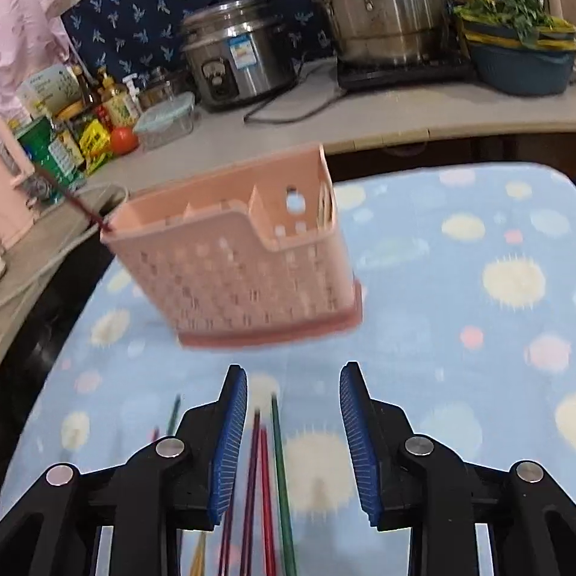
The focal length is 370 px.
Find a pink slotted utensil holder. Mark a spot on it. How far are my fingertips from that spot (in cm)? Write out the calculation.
Where the fingertips would meet: pixel (296, 387), depth ~ 12.9 cm
Pink slotted utensil holder: pixel (243, 266), depth ~ 27.5 cm
Ahead = object depth - fingertip depth = 27.5 - 12.9 = 14.6 cm
Right of the fingertips ~ -3.8 cm
Down from the fingertips ~ -5.0 cm
Distance = sqrt(ahead**2 + right**2 + down**2) = sqrt(14.6**2 + (-3.8)**2 + (-5.0)**2) = 15.9 cm
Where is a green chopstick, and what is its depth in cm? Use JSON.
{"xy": [285, 489], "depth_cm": 23.6}
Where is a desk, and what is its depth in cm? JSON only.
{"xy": [562, 266], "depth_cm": 29.0}
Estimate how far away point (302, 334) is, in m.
0.327
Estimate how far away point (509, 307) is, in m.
0.281
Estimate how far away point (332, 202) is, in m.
0.272
